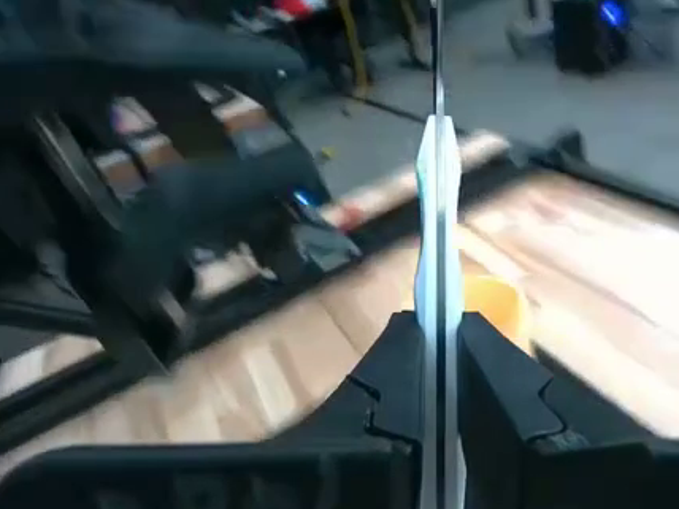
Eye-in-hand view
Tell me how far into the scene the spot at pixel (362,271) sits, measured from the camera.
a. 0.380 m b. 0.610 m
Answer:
b.
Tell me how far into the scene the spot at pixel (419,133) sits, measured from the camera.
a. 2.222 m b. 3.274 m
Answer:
b.
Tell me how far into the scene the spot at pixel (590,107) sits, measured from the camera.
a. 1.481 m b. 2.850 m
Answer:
b.
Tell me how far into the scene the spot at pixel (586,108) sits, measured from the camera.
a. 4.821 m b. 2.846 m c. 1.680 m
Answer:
b.
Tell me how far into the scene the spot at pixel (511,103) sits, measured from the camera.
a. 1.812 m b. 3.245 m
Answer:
b.
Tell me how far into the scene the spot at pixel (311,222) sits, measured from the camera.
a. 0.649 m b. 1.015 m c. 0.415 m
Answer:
a.
